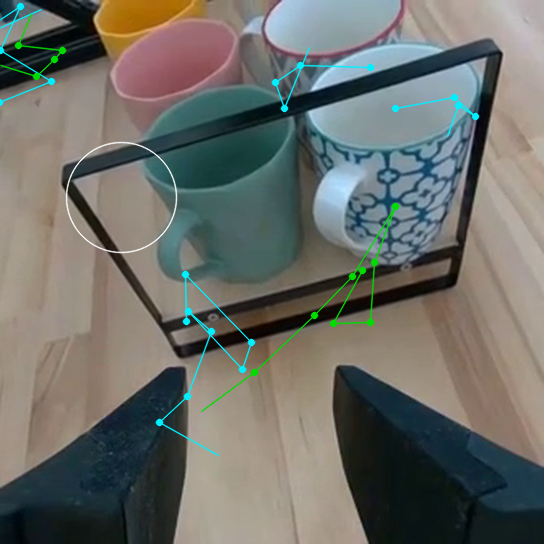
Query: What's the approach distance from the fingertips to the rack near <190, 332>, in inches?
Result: About 10.1 in.
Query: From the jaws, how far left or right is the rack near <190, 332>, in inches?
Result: Left 1.1 in.
